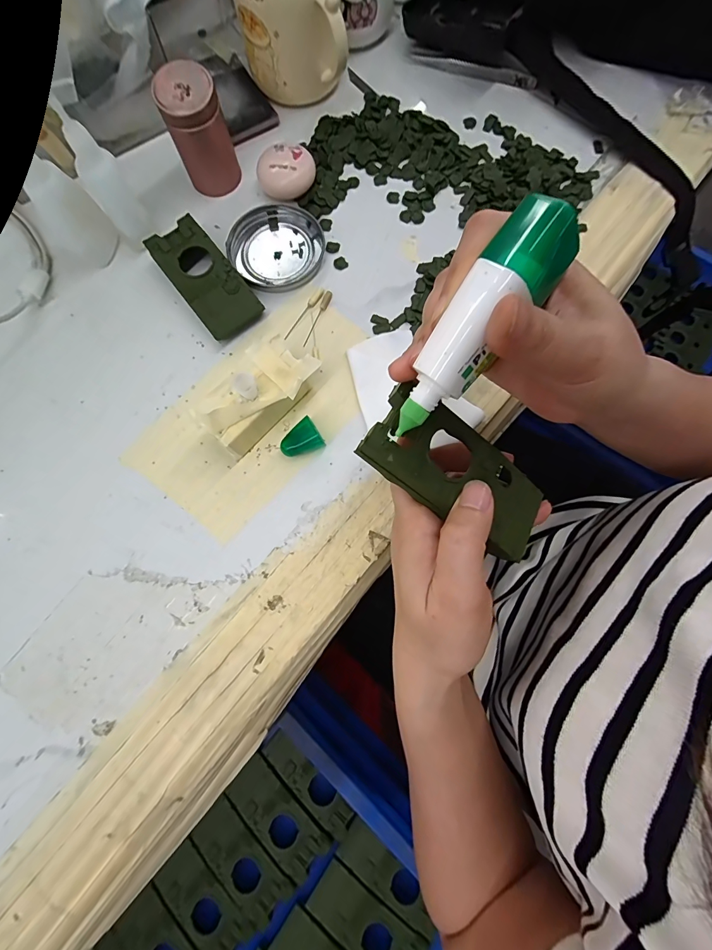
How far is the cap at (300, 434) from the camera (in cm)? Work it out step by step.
Endpoints: (281, 452), (317, 429)
Actual size ≈ 3.1 cm
Size in pixels = sqrt((317 - 281)^2 + (452 - 429)^2) = 43 px
Focal length ≈ 370 px
Depth = focal length * actual size / size in pixels = 370 * 3.1 / 43 = 26.7 cm
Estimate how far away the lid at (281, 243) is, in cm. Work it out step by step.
Endpoints: (225, 246), (326, 246)
Actual size ≈ 8.4 cm
Size in pixels = 326 - 225 = 101 px
Depth = focal length * actual size / size in pixels = 370 * 8.4 / 101 = 30.8 cm
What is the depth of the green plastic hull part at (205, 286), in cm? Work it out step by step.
Endpoints: (169, 232), (246, 329)
Actual size ≈ 10.0 cm
Size in pixels = sqrt((246 - 169)^2 + (329 - 232)^2) = 124 px
Depth = focal length * actual size / size in pixels = 370 * 10.0 / 124 = 29.8 cm
